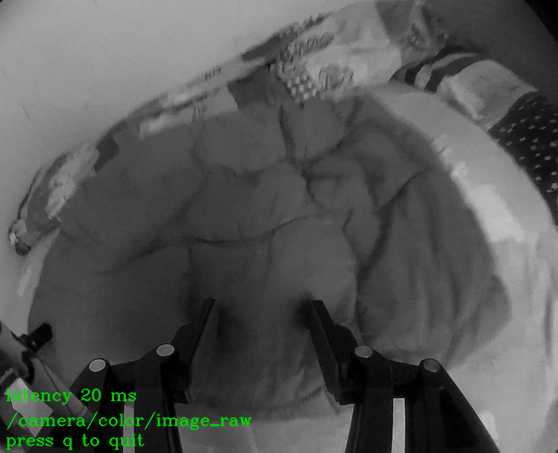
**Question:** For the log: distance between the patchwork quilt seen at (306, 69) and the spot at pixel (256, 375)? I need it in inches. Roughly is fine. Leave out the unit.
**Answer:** 22

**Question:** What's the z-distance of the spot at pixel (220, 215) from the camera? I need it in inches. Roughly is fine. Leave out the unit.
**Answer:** 6

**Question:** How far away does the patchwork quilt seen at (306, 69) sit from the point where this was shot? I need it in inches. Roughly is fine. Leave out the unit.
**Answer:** 18

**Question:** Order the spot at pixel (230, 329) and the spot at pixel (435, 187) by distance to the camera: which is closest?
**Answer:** spot at pixel (230, 329)

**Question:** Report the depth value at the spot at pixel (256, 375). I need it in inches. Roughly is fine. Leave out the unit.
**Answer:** 4

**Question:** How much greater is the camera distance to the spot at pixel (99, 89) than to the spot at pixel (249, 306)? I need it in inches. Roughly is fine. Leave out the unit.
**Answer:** 23

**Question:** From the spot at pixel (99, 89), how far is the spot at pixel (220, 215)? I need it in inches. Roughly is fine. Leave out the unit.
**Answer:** 44

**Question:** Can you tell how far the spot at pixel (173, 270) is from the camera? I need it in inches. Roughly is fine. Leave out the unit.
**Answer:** 5

